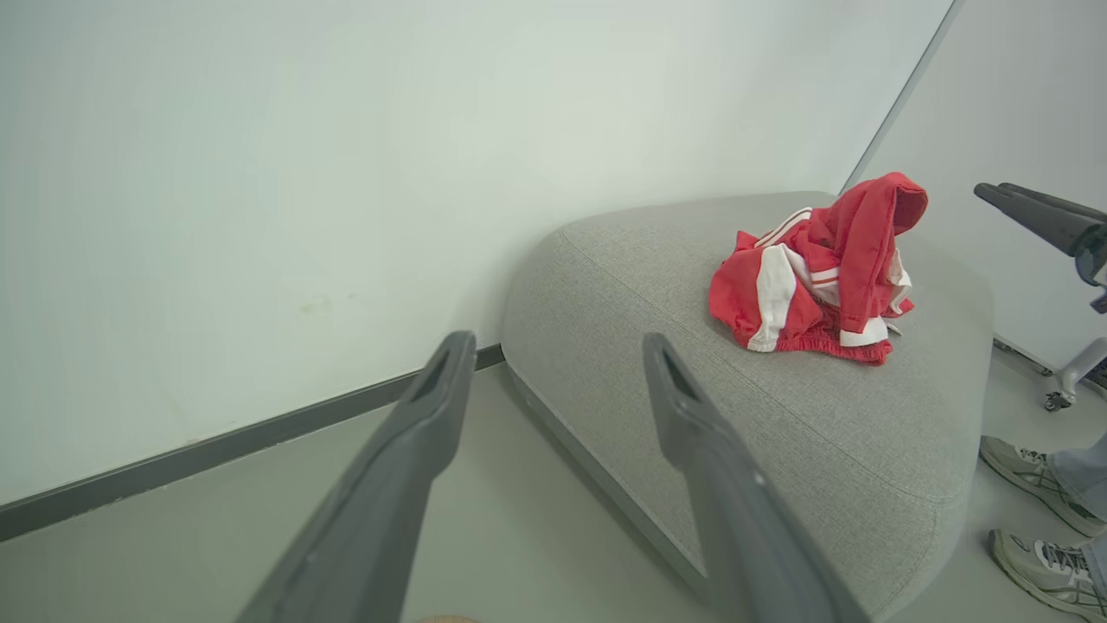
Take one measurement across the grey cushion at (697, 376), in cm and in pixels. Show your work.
Real size: about 56.7 cm
Edges: (502, 340), (979, 430)
Apparent size = sqrt((979 - 502)^2 + (430 - 340)^2) = 485 px
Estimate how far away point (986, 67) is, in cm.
97.6
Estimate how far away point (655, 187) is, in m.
0.758
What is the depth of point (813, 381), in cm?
40.5
